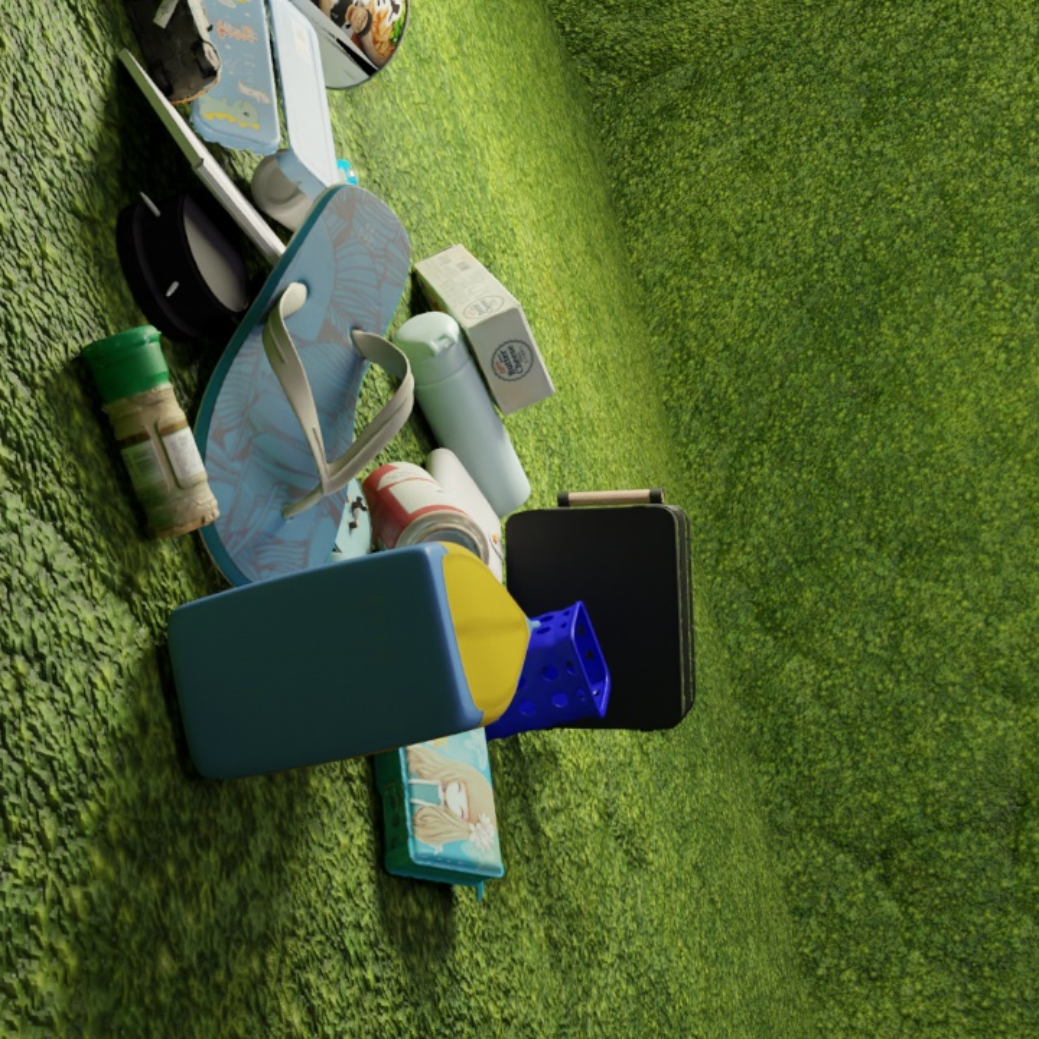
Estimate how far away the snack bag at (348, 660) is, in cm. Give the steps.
Opposite edges: (177, 698), (527, 618)
Real size across the line of sight ~ 20.5 cm
Size in the image = sqrt((527 - 177)**2 + (698 - 618)**2) = 359 px
Focal length ~ 1320 px
Distance from the camera = focal length * real size / size in the image = 1320 * 20.5 / 359 = 75.4 cm
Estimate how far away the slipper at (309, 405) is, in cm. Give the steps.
Opposite edges: (393, 211), (227, 579)
Real size across the line of sight ~ 24.8 cm
Size in the image = sqrt((393 - 227)**2 + (579 - 211)**2) = 404 px
Distance from the camera = focal length * real size / size in the image = 1320 * 24.8 / 404 = 81.0 cm
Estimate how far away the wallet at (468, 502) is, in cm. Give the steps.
Opposite edges: (431, 452), (505, 571)
Real size across the line of sight ~ 13.1 cm
Size in the image = sqrt((505 - 431)**2 + (571 - 452)**2) = 140 px
Distance from the camera = focal length * real size / size in the image = 1320 * 13.1 / 140 = 123.5 cm
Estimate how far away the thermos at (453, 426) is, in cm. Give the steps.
Opposite edges: (416, 315), (506, 515)
Real size across the line of sight ~ 21.0 cm
Size in the image = sqrt((506 - 416)**2 + (515 - 315)**2) = 219 px
Distance from the camera = focal length * real size / size in the image = 1320 * 21.0 / 219 = 126.6 cm
